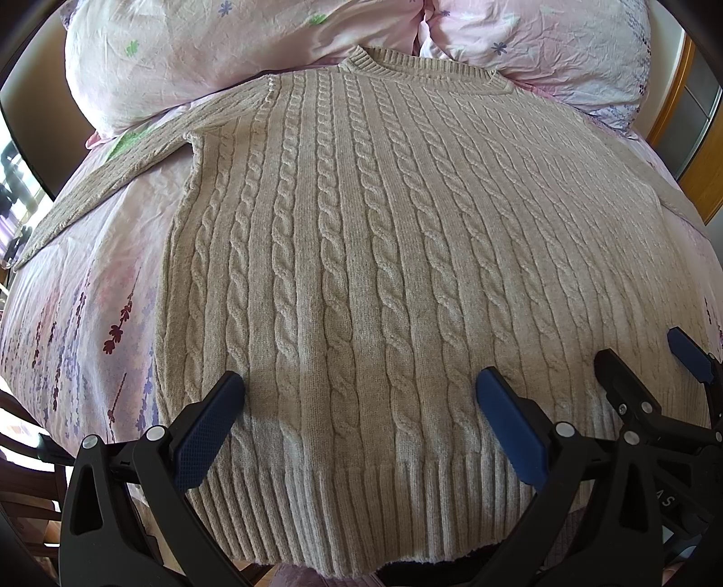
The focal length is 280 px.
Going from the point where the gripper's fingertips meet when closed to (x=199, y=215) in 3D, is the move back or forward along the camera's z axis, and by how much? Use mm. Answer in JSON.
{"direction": "forward", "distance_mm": 22}

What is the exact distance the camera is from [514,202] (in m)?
0.158

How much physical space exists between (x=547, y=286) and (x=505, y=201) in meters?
0.064

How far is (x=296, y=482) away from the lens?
0.299 feet

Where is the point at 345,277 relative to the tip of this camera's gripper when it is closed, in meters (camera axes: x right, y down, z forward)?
(-0.006, -0.043, 0.002)

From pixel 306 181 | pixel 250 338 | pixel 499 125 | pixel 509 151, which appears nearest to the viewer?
pixel 250 338

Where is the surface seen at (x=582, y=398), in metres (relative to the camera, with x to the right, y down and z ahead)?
(0.112, 0.052, 0.099)

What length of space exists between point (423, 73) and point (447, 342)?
13.66 inches

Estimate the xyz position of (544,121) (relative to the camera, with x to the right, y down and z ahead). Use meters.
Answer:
(0.221, -0.206, 0.230)

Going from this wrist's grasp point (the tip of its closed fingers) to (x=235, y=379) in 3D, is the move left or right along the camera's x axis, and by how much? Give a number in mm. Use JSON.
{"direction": "left", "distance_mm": 50}

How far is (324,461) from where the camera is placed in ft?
0.312

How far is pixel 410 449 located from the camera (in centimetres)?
9.8

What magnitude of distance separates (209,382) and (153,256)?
0.104 metres

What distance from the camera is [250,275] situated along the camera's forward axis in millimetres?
134

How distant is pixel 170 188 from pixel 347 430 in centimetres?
22.6

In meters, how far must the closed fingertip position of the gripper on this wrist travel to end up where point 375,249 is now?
0.059

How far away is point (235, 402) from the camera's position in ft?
0.322

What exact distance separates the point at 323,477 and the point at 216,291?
0.333 feet

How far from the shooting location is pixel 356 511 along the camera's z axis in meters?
0.085

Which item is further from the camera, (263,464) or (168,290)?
(168,290)

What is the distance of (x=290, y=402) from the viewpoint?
10.7cm

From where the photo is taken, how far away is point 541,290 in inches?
5.01

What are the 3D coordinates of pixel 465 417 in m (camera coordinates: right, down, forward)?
(0.044, 0.052, 0.103)

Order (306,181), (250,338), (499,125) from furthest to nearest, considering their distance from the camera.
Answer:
(499,125), (306,181), (250,338)

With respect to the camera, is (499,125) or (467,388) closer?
(467,388)

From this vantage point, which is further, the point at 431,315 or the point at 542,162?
the point at 542,162

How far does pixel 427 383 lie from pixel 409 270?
0.178 ft
